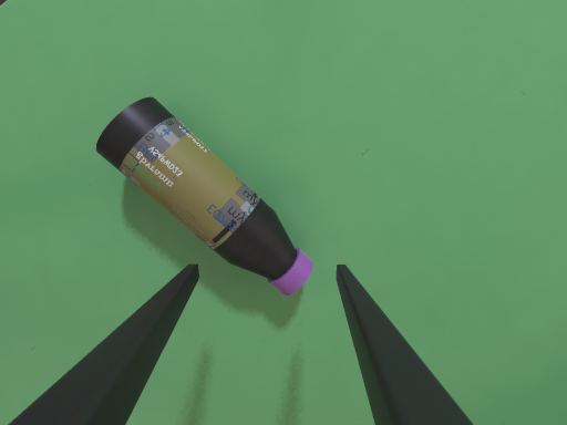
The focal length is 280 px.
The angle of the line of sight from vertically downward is 17 degrees.
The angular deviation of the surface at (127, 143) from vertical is 89 degrees.
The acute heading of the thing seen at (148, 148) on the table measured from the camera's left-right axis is 45 degrees.
